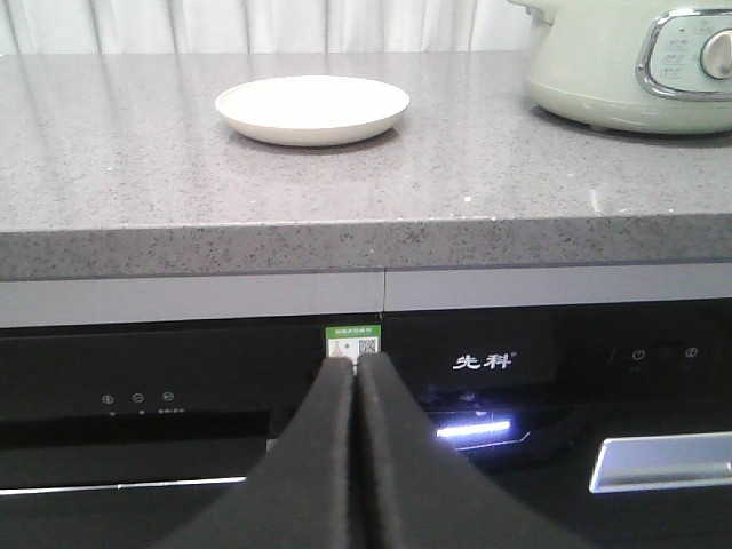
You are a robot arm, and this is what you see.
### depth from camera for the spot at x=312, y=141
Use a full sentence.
In this image, the depth of the spot at x=312, y=141 is roughly 513 mm.

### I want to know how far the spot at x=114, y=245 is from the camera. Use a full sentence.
Measured from the camera, the spot at x=114, y=245 is 399 mm away.

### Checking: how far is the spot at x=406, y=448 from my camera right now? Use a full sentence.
The spot at x=406, y=448 is at a depth of 82 mm.

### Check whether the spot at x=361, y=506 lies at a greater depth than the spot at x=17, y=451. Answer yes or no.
no

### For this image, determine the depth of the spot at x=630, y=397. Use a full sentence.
The spot at x=630, y=397 lies at roughly 515 mm from the camera.

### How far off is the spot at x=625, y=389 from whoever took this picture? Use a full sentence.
The camera is separated from the spot at x=625, y=389 by 510 mm.

